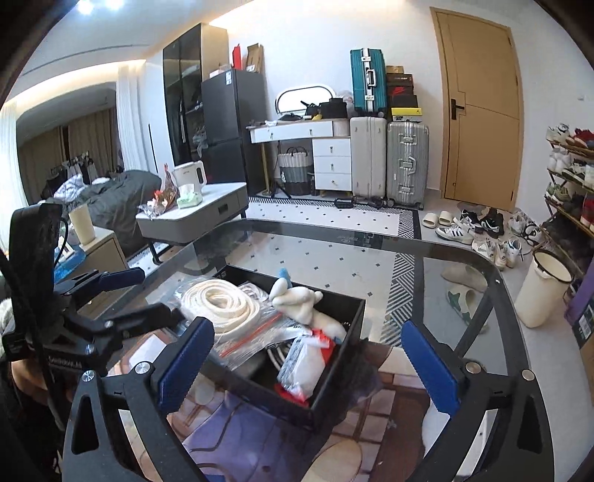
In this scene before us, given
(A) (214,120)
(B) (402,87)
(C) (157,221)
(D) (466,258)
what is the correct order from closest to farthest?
(D) (466,258), (C) (157,221), (B) (402,87), (A) (214,120)

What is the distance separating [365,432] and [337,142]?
1.981 metres

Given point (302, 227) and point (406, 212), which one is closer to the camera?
point (302, 227)

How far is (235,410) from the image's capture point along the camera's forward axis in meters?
0.182

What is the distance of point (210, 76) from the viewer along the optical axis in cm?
175.9

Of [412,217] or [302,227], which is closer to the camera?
[302,227]

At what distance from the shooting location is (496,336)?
220 mm

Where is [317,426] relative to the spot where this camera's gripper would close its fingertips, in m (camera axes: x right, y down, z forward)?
(0.006, 0.098, 0.016)

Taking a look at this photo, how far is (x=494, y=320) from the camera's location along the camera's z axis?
0.246 meters

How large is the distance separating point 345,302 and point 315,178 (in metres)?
1.969

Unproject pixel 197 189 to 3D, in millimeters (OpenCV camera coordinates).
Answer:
(-660, -406, 1202)

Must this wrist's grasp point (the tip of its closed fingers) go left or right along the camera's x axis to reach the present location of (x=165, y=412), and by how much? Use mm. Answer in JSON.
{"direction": "left", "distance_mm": 48}

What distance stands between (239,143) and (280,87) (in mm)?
825

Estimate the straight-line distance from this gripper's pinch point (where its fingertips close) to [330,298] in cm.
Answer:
9.7

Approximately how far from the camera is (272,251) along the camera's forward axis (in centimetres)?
48.7

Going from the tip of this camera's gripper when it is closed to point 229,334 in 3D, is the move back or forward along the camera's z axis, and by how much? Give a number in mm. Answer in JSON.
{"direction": "forward", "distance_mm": 44}

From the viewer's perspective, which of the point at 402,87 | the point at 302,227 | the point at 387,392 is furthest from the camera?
the point at 402,87

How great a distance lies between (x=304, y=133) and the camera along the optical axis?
5.917 ft

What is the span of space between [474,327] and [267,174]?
98.15 inches

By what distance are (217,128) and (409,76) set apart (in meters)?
1.980

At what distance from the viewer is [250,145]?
2.127 meters

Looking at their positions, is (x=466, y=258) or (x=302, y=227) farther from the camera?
(x=302, y=227)

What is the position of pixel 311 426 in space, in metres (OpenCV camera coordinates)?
(0.003, 0.134, 0.145)

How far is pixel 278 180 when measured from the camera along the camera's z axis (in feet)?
7.788

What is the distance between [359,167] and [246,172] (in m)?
1.165

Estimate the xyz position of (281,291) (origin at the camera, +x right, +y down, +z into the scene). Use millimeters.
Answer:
(-25, 32, 210)

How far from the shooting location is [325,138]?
5.835ft
